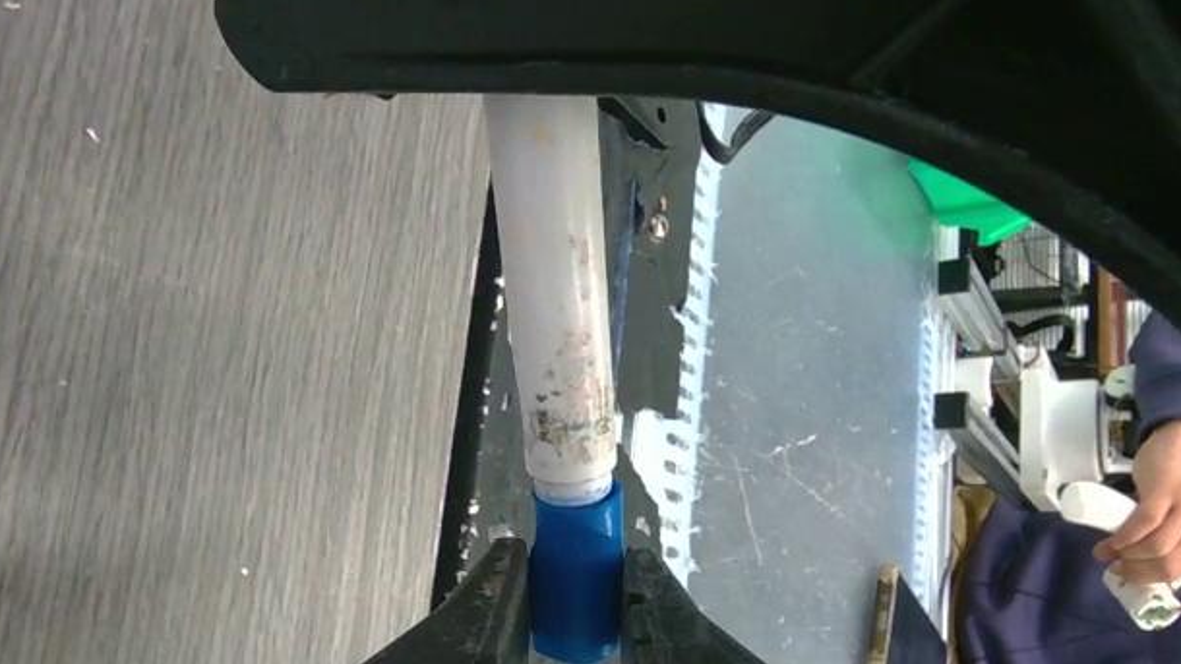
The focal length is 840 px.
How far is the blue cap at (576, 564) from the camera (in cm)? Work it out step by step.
Physical span ≈ 2.6 cm
Edge pixels: (576, 508), (576, 663)
Apparent span = 663 - 508 = 155 px
Distance = focal length * physical span / apparent span = 840 * 2.6 / 155 = 14.1 cm
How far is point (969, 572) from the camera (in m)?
0.99
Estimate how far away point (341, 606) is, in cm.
20.5
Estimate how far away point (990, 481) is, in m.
0.87
